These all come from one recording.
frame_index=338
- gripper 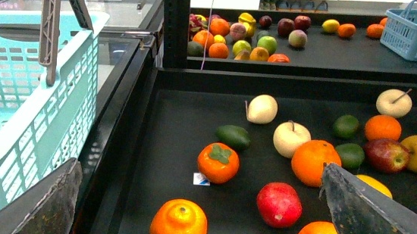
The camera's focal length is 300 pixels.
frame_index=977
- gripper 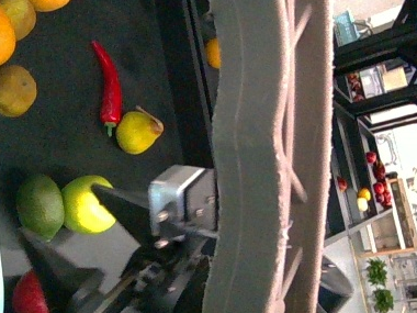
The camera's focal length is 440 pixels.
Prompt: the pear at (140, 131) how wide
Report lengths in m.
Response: The pear at (140, 131): about 0.076 m.

